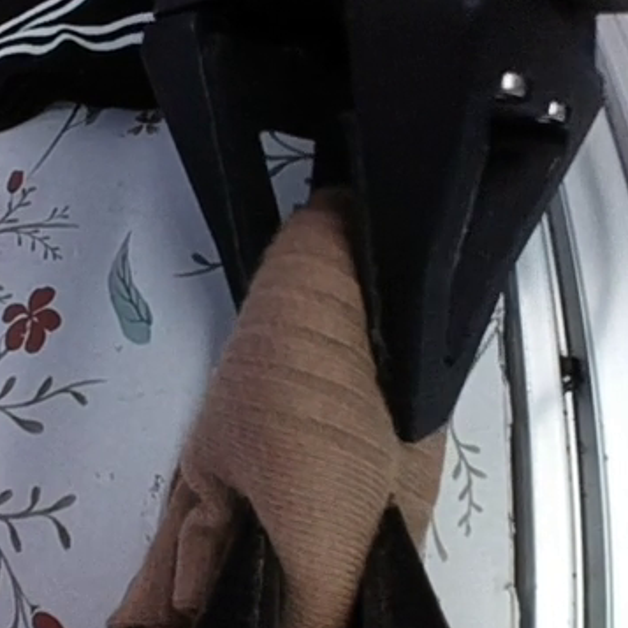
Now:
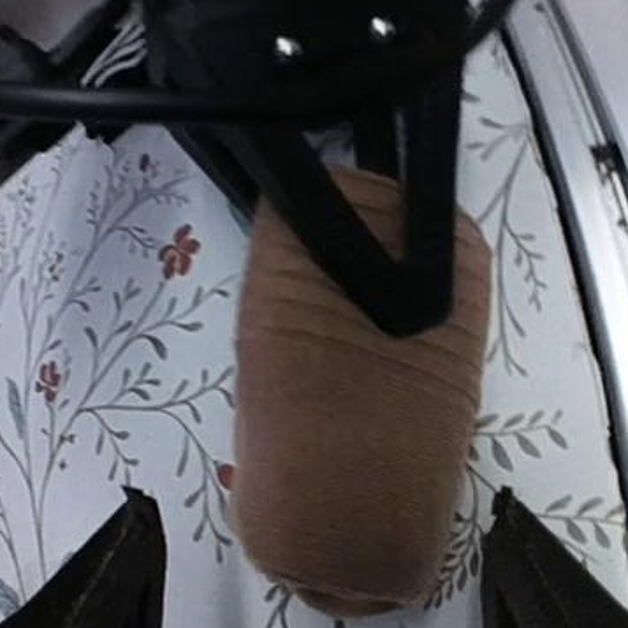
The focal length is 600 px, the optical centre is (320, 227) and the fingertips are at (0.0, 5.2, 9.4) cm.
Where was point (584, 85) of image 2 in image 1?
[565, 280]
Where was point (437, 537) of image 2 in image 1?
out of view
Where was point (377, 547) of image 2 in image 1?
out of view
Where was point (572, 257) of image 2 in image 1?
[514, 483]
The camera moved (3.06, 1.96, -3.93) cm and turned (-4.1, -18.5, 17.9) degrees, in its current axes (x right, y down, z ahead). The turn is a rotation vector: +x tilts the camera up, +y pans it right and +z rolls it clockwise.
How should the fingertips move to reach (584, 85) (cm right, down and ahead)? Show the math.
Match in image 1: (565, 280)
Lens distortion: large, but it has little effect on this depth
Corrected for the turn = (565, 280) rotated by (4.1, 18.5, -17.9) degrees = (832, 114)
Disparity in x = 832 - 584 = 248 px
Pixels from centre = 832 - 320 = 512 px
Depth = (focal length * move right - pixels from centre * move ahead) / disparity = (600 * 3.06 - 512 * (-3.93)) / 248 = (1836 - (-2012.16)) / 248 = 3848.16 / 248 = 15.5 cm
Right of the camera: about 7.5 cm
Down from the camera: about -4.0 cm
From the fingertips = (right, down, depth) - fingertips = (7.5, -4.0, 15.5) - (0.0, 5.2, 9.4) = (7.5, -9.2, 6.1) cm
Is that point where the fingertips would close? no
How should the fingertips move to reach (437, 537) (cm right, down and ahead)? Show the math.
Match in image 1: out of view, so can't triangulate
Estimated depth: about 10.8 cm
Right of the camera: about 2.3 cm
Down from the camera: about 6.2 cm
From the fingertips = (right, down, depth) - fingertips = (2.3, 6.2, 10.8) - (0.0, 5.2, 9.4) = (2.3, 1.0, 1.4) cm
Is that point where the fingertips would close? maybe
